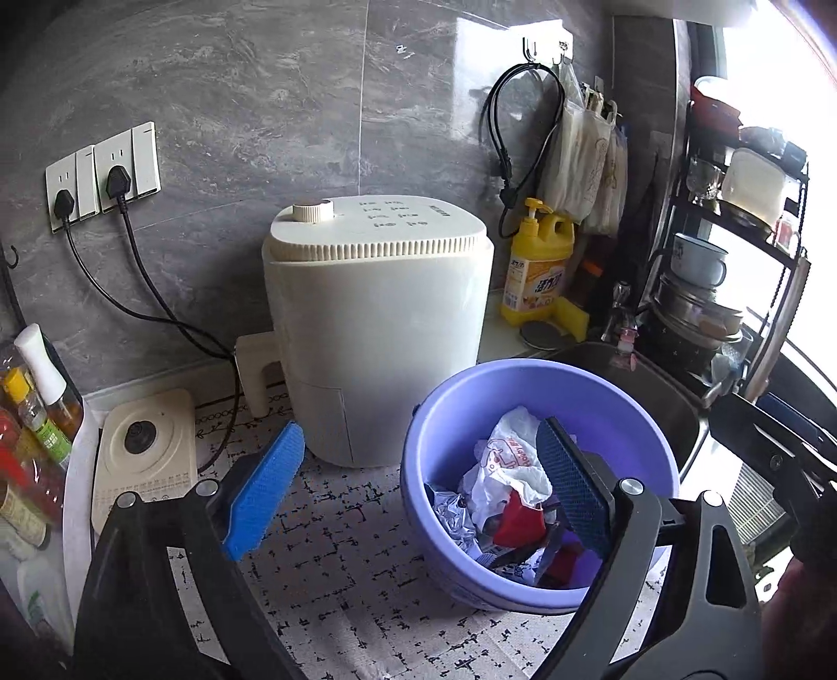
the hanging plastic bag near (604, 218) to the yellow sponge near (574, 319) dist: 22 centimeters
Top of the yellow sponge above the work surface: 5 centimeters
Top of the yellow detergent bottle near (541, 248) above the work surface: 21 centimeters
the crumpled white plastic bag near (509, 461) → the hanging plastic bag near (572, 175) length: 49 centimeters
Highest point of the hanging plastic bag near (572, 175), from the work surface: 41 centimeters
